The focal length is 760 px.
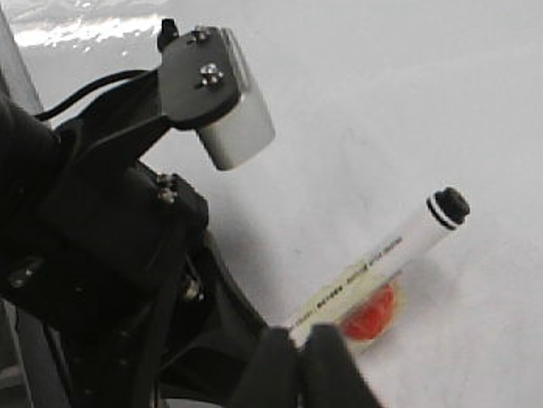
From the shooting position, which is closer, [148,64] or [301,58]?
[301,58]

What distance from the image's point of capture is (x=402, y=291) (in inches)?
13.23

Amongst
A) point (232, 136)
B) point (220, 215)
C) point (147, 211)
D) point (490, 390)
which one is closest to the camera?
point (232, 136)

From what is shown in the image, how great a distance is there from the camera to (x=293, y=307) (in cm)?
36.2

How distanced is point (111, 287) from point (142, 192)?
0.035 m

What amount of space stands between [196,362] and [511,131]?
0.172 m

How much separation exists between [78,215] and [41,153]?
24 mm

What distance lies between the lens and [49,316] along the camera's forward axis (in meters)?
0.266

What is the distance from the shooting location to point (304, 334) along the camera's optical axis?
1.075ft

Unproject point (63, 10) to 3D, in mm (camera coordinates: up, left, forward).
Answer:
(152, 163, 600)

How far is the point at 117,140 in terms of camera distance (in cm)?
25.7

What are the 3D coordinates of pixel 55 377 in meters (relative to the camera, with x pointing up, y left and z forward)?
(-0.155, 0.193, 0.701)

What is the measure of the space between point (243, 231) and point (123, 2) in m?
0.245

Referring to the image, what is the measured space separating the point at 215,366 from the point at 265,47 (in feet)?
0.730

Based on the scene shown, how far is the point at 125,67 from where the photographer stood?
52.3 centimetres

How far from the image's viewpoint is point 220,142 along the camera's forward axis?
0.248 meters

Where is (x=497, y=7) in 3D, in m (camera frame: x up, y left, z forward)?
(0.099, -0.113, 0.375)

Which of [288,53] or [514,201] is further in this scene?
[288,53]

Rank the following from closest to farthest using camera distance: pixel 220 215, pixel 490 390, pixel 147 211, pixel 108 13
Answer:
pixel 147 211, pixel 490 390, pixel 220 215, pixel 108 13

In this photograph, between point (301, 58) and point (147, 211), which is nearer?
point (147, 211)

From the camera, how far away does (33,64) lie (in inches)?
23.06

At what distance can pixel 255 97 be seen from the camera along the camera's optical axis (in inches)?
9.79
